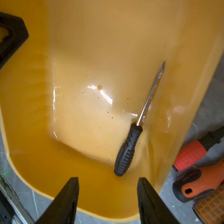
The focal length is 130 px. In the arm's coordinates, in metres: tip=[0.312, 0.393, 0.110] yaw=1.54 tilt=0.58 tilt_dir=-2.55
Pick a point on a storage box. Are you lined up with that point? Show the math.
Storage box: pixel (97, 48)
Spot straight below the gripper: (124, 154)
Error right in the image ~ -0.030 m
Error up in the image ~ 0.122 m
Image right, in the arm's axes = (cos(yaw), sin(yaw)) = (cos(1.54), sin(1.54)) = (0.031, 1.000)
Image up, in the arm's axes = (-sin(yaw), cos(yaw)) = (-1.000, 0.031)
Move = error right * image right + error up * image up = -0.030 * (0.031, 1.000) + 0.122 * (-1.000, 0.031) = (-0.123, -0.026) m
New position = tip + move = (0.312, 0.393) + (-0.123, -0.026) = (0.189, 0.367) m
Distance to move = sqrt((-0.123)**2 + (-0.026)**2) = 0.126 m
Lined up (within 0.02 m)? 0.126 >= 0.02, so no
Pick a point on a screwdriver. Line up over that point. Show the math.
Screwdriver: pixel (127, 151)
Spot straight below the gripper: (124, 154)
Error right in the image ~ 0.005 m
Error up in the image ~ 0.004 m
Image right, in the arm's axes = (cos(yaw), sin(yaw)) = (cos(1.54), sin(1.54)) = (0.031, 1.000)
Image up, in the arm's axes = (-sin(yaw), cos(yaw)) = (-1.000, 0.031)
Move = error right * image right + error up * image up = 0.005 * (0.031, 1.000) + 0.004 * (-1.000, 0.031) = (-0.004, 0.005) m
New position = tip + move = (0.312, 0.393) + (-0.004, 0.005) = (0.308, 0.398) m
Distance to move = sqrt((-0.004)**2 + 0.005**2) = 0.006 m
Lined up to begin with (within 0.02 m)? 0.006 < 0.02, so yes
